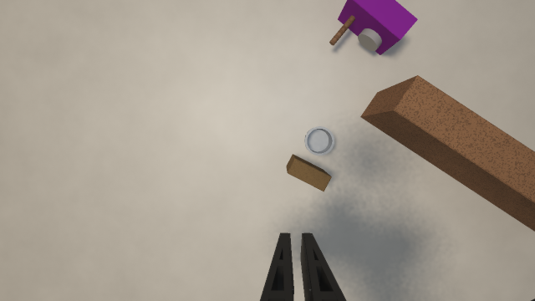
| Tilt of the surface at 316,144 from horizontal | 0 degrees |
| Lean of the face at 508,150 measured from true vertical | 90 degrees |
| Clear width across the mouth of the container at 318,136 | 2.7 cm |
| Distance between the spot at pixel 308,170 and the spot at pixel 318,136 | 6.0 cm |
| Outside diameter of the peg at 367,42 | 2.4 cm |
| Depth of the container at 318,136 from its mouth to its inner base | 1.4 cm |
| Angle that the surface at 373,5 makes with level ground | 0 degrees |
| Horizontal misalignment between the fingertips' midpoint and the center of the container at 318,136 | 5.9 cm |
